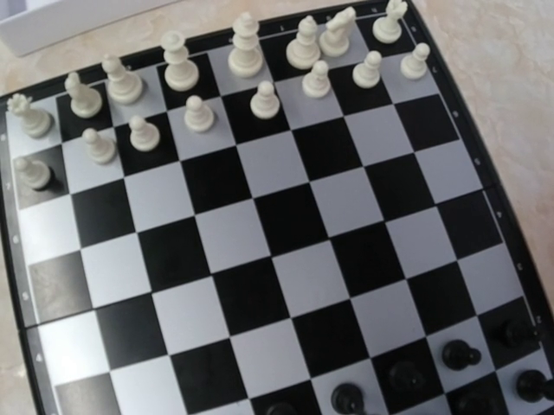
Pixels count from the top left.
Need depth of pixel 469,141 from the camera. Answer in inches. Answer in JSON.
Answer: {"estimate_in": 9.7}
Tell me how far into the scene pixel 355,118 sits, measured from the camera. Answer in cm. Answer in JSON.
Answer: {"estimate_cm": 24.6}
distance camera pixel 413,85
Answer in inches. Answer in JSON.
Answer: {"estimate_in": 10.0}
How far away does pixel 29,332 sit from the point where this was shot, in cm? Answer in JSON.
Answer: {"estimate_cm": 20.8}
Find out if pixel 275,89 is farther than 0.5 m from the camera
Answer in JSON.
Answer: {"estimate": false}
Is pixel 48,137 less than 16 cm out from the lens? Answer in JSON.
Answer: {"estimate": false}
